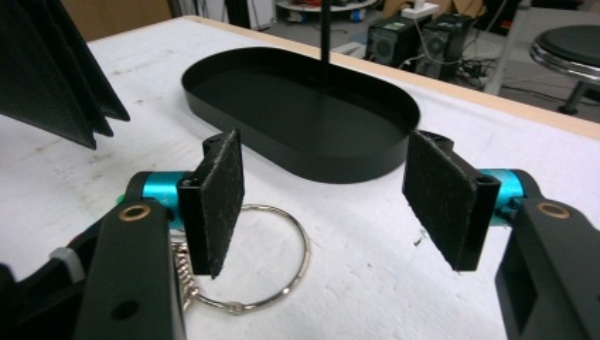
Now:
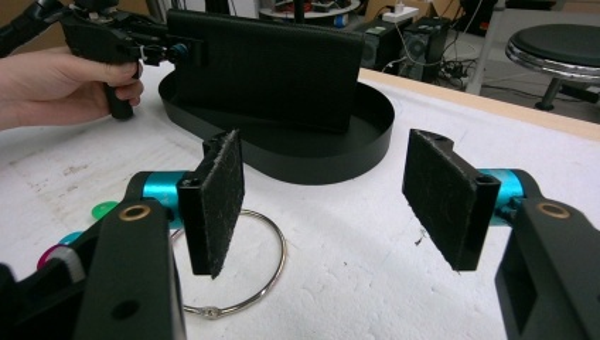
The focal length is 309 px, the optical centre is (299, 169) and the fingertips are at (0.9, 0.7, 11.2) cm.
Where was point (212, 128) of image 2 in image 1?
[234, 121]
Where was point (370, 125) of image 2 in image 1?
[393, 125]
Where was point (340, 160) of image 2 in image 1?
[363, 160]
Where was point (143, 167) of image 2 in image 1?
[166, 159]
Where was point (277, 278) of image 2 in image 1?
[300, 277]
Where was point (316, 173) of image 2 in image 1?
[339, 172]
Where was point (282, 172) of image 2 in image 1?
[304, 169]
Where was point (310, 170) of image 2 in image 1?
[333, 169]
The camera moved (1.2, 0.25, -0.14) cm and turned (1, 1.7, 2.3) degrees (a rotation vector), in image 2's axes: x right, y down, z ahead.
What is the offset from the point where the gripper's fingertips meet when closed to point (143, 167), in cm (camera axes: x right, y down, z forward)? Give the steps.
Same point in image 1: (166, 159)
Lens distortion: small
Without the rotation = (166, 159) rotated by (-1, -1.7, -2.3) degrees = (155, 170)
Disparity in x = 155 − 143 = 12 px
Pixels from centre = 155 − 299 = -144 px
Depth = (focal length × move right − pixels from centre × move ahead) ÷ disparity = (309 × 1.2 − (-144) × (-0.14)) ÷ 12 = (370.8 − 20.16) ÷ 12 = 350.64 ÷ 12 = 29.2 cm
Right of the camera ≈ -14.9 cm
Down from the camera ≈ -0.2 cm
From the fingertips = (right, down, depth) − fingertips = (-14.9, -0.2, 29.2) − (0.9, 0.7, 11.2) = (-15.8, -0.9, 18.0) cm
Between the fingers? no
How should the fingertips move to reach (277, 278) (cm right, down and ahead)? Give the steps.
Same point in image 1: (300, 277)
Lens distortion: small
Without the rotation = (300, 277) rotated by (-1, -1.7, -2.3) degrees = (295, 283)
Disparity in x = 295 − 277 = 18 px
Pixels from centre = 295 − 299 = -4 px
Depth = (focal length × move right − pixels from centre × move ahead) ÷ disparity = (309 × 1.2 − (-4) × (-0.14)) ÷ 18 = (370.8 − 0.56) ÷ 18 = 370.24 ÷ 18 = 20.6 cm
Right of the camera = (x − centre x) × depth ÷ focal length = (277 − 299) × 20.6 ÷ 309 = -1.5 cm
Down from the camera = (y − centre y) × depth ÷ focal length = (278 − 169) × 20.6 ÷ 309 = 7.3 cm
From the fingertips = (right, down, depth) − fingertips = (-1.5, 7.3, 20.6) − (0.9, 0.7, 11.2) = (-2.4, 6.6, 9.4) cm
Between the fingers? no
